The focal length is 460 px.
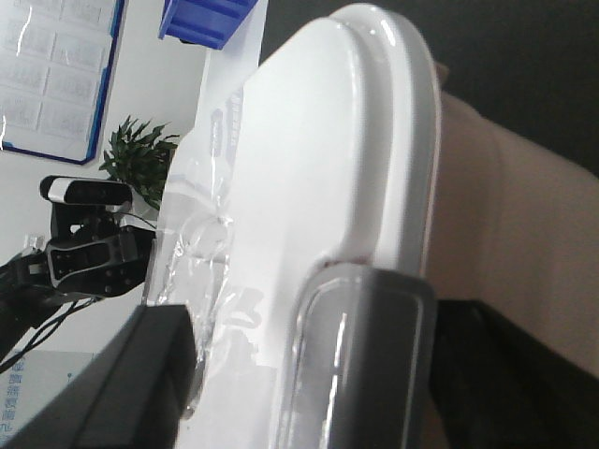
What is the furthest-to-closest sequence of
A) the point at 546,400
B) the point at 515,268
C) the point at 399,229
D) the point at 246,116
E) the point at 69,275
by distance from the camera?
the point at 69,275
the point at 246,116
the point at 515,268
the point at 399,229
the point at 546,400

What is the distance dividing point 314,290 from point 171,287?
12.6cm

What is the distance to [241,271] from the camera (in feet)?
0.493

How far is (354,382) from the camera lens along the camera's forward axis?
0.083 metres

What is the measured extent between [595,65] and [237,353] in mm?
202

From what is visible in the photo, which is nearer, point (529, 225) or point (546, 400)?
point (546, 400)

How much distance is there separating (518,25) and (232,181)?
0.188 metres

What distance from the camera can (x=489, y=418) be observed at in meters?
0.070

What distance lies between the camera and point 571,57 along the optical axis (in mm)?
222

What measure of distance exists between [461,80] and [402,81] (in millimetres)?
204

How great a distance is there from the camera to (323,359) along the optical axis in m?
0.091

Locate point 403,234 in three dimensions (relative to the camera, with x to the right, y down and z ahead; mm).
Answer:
(21, 5, 93)

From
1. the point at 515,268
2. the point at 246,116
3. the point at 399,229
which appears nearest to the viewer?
the point at 399,229

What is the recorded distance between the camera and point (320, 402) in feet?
0.289

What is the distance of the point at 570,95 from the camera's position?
0.712 ft

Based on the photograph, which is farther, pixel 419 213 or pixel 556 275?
pixel 556 275

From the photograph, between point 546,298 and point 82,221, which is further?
point 82,221

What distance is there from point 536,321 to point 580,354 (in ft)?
0.075

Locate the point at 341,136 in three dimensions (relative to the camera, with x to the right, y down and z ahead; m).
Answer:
(0.010, -0.017, 0.106)

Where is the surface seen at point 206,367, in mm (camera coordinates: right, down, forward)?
(-32, 55, 162)

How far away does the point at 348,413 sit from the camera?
8.2cm

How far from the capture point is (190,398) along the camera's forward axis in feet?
0.554

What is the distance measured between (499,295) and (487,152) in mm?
38
